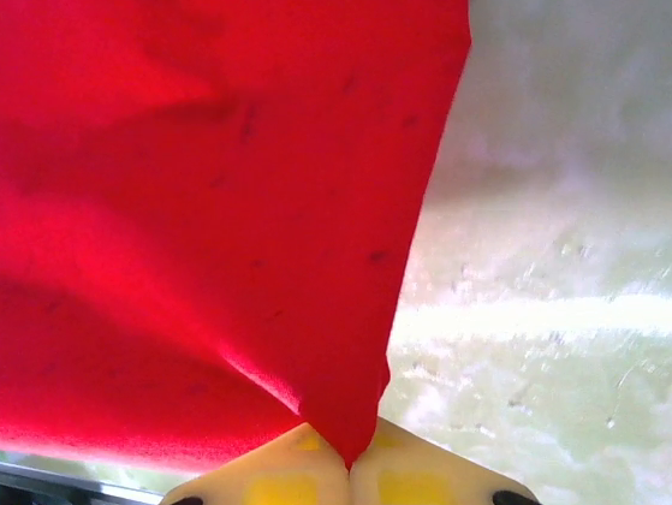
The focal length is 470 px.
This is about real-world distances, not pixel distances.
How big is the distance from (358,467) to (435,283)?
0.354 feet

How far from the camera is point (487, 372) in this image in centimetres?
17.3

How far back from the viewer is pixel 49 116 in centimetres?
21.3

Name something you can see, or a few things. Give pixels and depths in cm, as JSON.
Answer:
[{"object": "red t-shirt", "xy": [190, 209], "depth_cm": 19.1}]

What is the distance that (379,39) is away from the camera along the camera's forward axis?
0.492 feet

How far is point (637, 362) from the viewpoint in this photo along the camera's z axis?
15.0 centimetres

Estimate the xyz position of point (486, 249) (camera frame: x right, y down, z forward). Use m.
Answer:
(0.052, -0.001, 0.160)

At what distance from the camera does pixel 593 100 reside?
135mm

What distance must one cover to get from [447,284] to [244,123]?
0.314 ft

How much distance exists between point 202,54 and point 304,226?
7.4 cm

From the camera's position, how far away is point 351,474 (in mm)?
69

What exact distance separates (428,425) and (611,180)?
11.5 centimetres

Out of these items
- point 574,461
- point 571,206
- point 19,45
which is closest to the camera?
point 571,206

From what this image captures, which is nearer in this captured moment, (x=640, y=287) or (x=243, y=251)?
(x=640, y=287)

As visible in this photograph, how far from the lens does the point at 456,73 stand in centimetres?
14.7

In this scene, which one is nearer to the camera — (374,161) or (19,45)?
(374,161)

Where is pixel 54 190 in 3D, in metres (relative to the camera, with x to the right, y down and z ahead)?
(-0.129, -0.028, 0.215)

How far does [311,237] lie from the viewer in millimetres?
172
